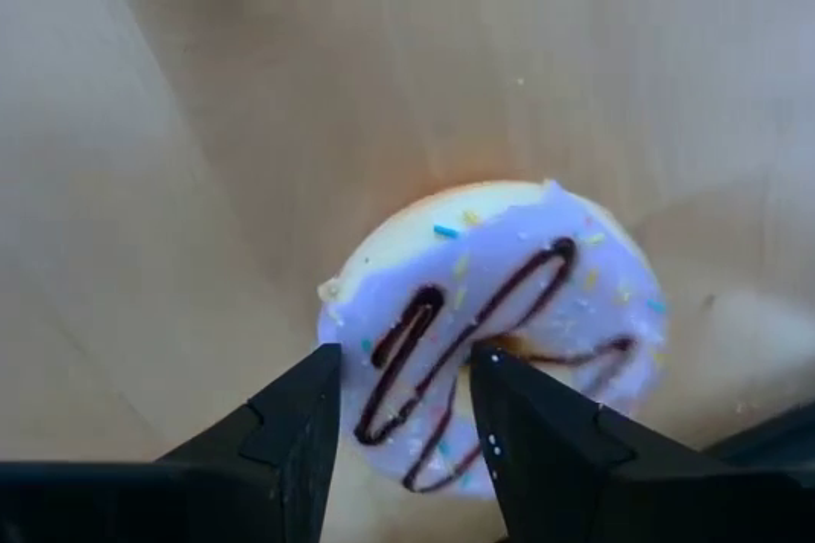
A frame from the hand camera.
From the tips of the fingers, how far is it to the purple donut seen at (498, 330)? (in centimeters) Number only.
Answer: 2.1
